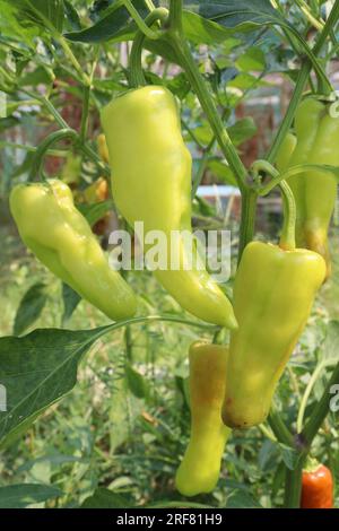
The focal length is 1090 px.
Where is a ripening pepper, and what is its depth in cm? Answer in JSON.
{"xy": [161, 192], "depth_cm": 49.5}
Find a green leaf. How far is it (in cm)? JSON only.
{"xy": [29, 307], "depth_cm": 81.7}
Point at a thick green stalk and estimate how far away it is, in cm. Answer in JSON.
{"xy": [138, 48], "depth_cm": 49.9}
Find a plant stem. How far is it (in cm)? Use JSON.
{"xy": [209, 107], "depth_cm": 50.7}
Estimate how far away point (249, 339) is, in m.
0.519
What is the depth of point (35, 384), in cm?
53.0
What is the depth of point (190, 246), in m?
0.508
